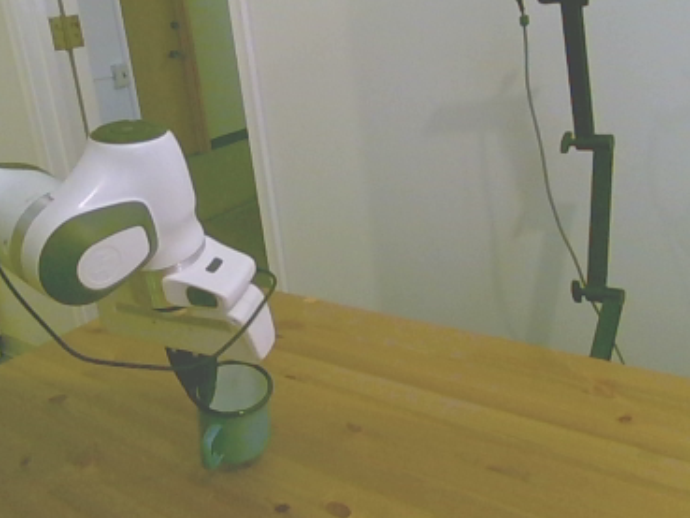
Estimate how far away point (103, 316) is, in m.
0.80
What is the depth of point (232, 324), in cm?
72.5
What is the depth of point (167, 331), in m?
0.77
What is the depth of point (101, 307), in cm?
79.3
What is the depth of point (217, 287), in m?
0.70
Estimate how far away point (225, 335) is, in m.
0.74
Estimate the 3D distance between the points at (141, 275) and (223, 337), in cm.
10.8
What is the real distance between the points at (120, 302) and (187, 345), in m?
0.09
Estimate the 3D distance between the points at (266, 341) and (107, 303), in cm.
18.0
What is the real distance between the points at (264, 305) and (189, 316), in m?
0.08
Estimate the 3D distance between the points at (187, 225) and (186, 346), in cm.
15.9
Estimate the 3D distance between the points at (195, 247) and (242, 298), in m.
0.07
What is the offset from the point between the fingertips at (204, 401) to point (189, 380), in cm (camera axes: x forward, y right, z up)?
-2.8, -1.3, 3.1
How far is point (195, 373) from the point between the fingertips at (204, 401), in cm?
5.7
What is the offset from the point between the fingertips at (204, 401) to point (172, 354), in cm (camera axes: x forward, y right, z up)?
-4.1, -2.9, 6.2
